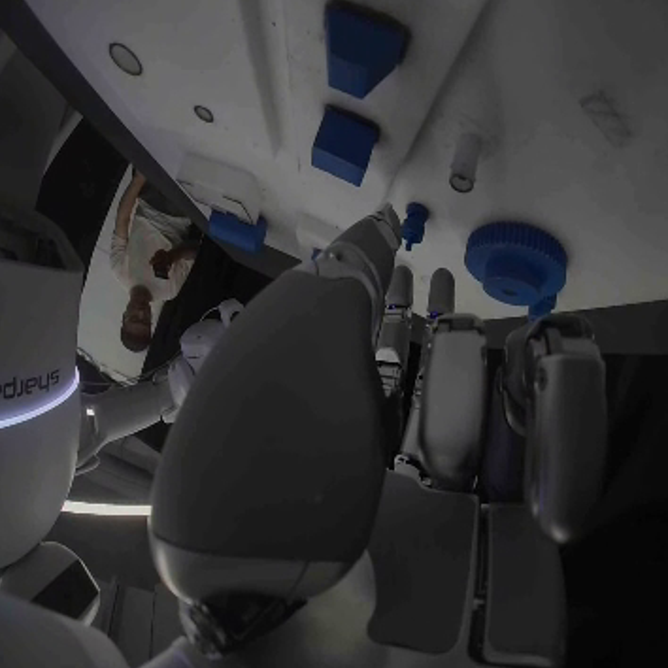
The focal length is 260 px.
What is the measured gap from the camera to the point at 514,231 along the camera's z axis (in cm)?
10.5

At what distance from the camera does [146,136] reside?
0.540 feet

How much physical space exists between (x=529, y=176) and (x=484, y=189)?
0.078ft

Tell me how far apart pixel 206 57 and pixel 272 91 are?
32 mm

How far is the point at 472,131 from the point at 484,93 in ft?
0.053

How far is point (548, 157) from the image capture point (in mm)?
64

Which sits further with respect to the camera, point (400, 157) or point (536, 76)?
point (400, 157)

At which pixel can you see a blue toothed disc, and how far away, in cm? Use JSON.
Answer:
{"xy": [516, 261], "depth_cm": 11.1}

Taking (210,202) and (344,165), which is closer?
(344,165)

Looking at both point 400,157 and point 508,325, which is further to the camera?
point 508,325

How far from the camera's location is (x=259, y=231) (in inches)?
9.98

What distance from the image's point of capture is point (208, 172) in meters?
0.174

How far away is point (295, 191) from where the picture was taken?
178mm

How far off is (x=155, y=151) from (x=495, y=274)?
0.295 m

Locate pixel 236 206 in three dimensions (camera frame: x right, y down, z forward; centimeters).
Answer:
(-7.9, -8.1, 18.8)

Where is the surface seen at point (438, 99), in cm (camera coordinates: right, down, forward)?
(3.6, -6.5, 6.9)

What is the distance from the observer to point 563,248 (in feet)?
0.328

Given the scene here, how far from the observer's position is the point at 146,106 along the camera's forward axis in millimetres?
111
